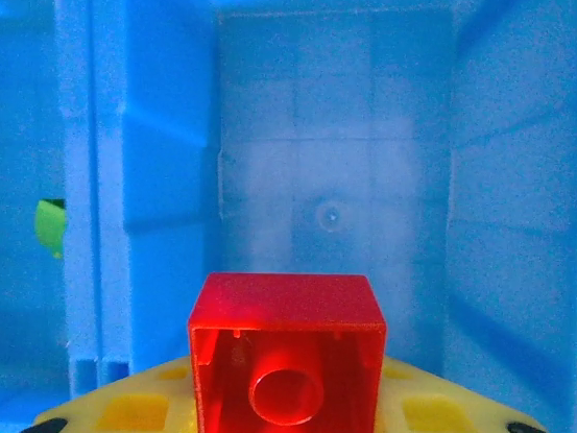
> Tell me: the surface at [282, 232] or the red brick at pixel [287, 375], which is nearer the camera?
red brick at pixel [287, 375]
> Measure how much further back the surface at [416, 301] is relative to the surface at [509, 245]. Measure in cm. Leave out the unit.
6.8
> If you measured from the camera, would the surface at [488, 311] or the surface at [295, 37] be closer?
surface at [488, 311]
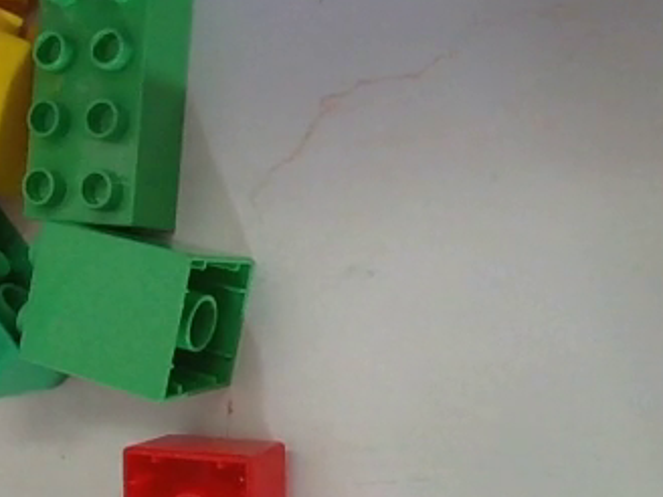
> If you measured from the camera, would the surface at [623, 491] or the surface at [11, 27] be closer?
surface at [623, 491]
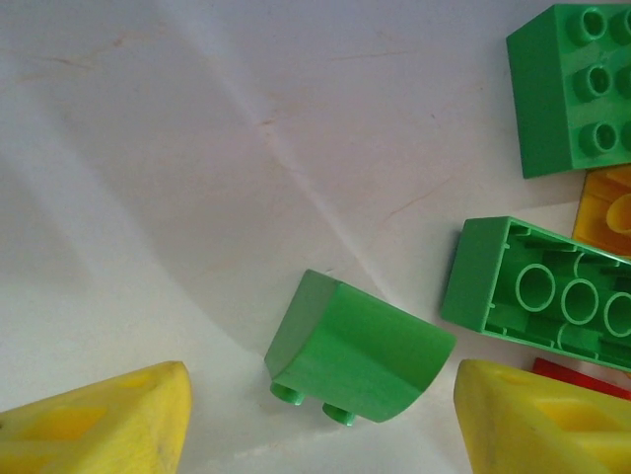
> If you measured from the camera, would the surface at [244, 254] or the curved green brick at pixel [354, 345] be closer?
curved green brick at pixel [354, 345]
